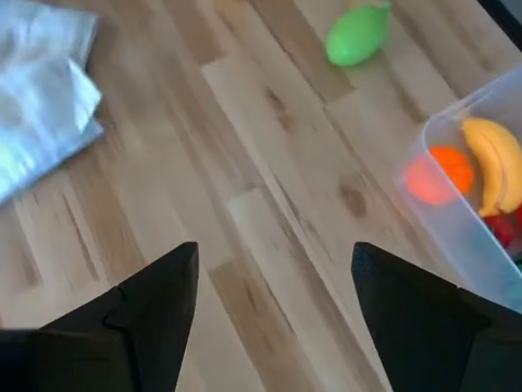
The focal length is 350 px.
[request] Treated as a south-up map, would the yellow banana lie to the north of the red fruit near <498, 222>?
[reply] no
[request] Which of left or right would make the claim 'the yellow banana isn't on the gripper's ___' the truth, judging by the camera view?
[reply] left
[request] If the two vertical halves of the frame changed places, would the red fruit near <498, 222> be found to the right of the centre line?
[reply] no
[request] Treated as a south-up map, would the yellow banana lie to the north of the red fruit near <498, 222>?
[reply] no
